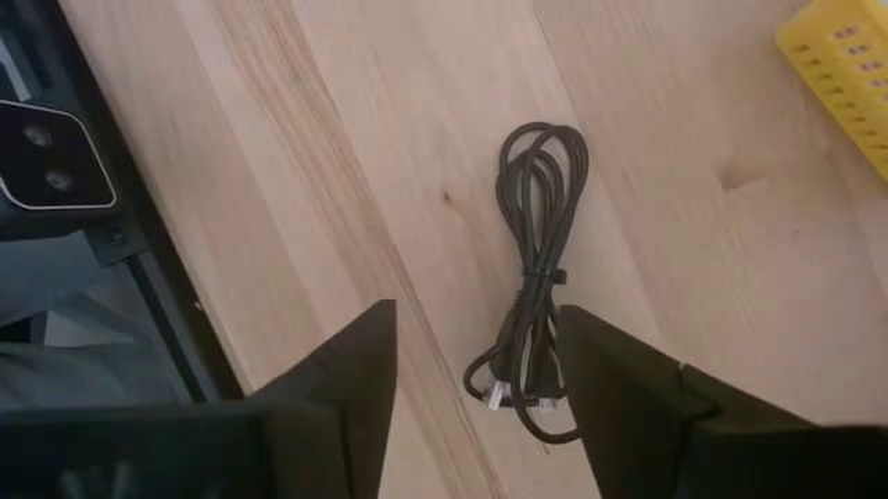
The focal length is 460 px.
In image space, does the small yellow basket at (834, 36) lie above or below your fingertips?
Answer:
Above.
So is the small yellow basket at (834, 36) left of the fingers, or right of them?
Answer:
Right.
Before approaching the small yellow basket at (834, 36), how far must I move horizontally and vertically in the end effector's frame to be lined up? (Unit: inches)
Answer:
5.2 in to the right / 2.8 in up.
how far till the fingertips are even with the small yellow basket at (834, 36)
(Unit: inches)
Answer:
3.4 in.
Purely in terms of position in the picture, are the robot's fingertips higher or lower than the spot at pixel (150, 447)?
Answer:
Higher.
